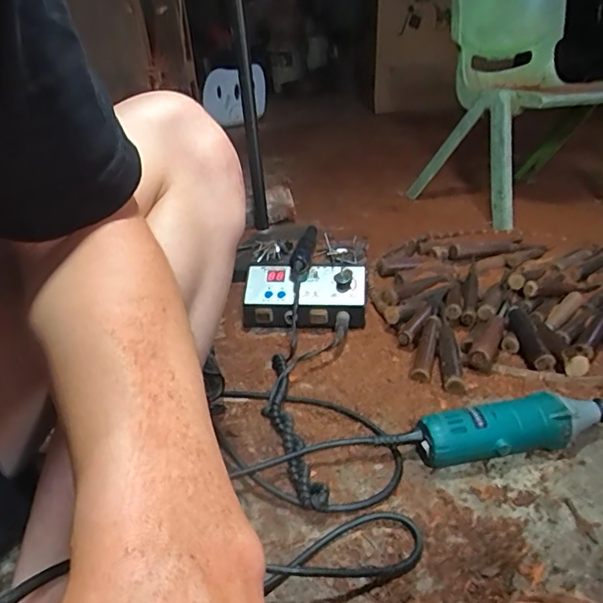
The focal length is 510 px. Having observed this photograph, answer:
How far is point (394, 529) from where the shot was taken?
0.446 meters

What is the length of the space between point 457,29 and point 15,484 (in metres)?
1.240

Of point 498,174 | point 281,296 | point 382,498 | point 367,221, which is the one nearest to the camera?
point 382,498

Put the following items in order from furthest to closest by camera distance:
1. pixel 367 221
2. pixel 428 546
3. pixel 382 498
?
1. pixel 367 221
2. pixel 382 498
3. pixel 428 546

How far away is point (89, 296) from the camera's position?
0.229 m

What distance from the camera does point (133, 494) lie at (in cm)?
14.5

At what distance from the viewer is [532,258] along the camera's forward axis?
93.1 centimetres

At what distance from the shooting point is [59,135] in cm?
23.3

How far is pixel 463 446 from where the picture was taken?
49.8cm

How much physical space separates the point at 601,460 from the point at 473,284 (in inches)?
13.26

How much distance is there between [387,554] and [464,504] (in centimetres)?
9.5

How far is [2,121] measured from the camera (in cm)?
21.7

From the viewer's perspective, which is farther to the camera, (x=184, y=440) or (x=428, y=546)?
(x=428, y=546)

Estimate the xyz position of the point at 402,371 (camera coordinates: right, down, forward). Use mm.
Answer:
(126, 89, 645)

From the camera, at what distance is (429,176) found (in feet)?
4.187

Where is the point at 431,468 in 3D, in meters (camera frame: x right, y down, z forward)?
(0.131, 0.169, 0.516)

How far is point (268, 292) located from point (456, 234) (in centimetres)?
49.9

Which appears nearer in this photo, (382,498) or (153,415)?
(153,415)

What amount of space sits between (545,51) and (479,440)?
111.9cm

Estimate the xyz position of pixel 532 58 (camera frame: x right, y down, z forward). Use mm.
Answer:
(540, -566, 1258)

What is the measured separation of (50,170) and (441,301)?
0.602 metres

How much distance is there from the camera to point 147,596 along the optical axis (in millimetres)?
115

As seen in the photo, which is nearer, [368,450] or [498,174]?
[368,450]
